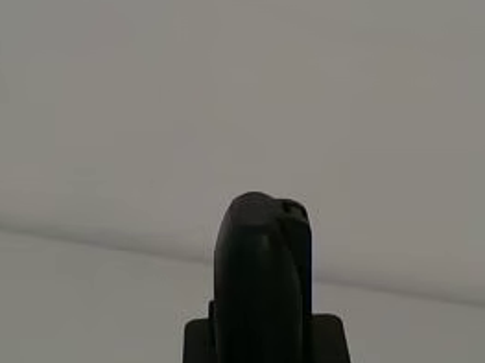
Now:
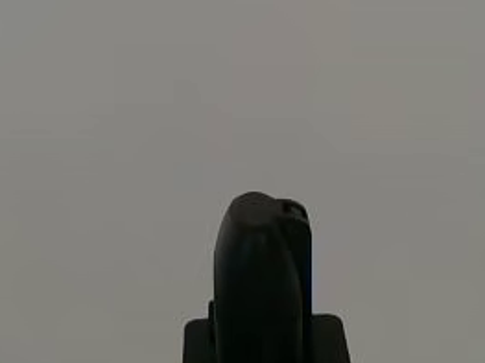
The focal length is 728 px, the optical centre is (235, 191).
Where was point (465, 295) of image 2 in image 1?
[325, 72]
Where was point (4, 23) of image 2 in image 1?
out of view
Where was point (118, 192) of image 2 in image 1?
out of view
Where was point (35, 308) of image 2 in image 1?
out of view
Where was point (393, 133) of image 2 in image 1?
out of view
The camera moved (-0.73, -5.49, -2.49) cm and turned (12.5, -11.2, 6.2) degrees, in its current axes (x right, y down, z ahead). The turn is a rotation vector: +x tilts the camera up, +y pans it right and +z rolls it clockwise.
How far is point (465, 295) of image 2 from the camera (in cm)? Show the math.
Same point in image 1: (325, 72)
Lens distortion: small
Without the rotation = (325, 72) rotated by (-12.5, 11.2, -6.2) degrees = (468, 213)
Parallax in y = 213 - 295 = -82 px
Pixels from centre = 213 - 191 = 22 px
Depth = (focal length * move down - pixels from centre * move ahead) / parallax = (728 * (-5.49) - 22 * (-2.49)) / (-82) = (-3996.72 - (-54.78)) / (-82) = -3941.94 / (-82) = 48.1 cm
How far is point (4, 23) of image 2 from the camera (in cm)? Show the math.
Same point in image 1: out of view, so can't triangulate
Estimated depth ~ 53.1 cm
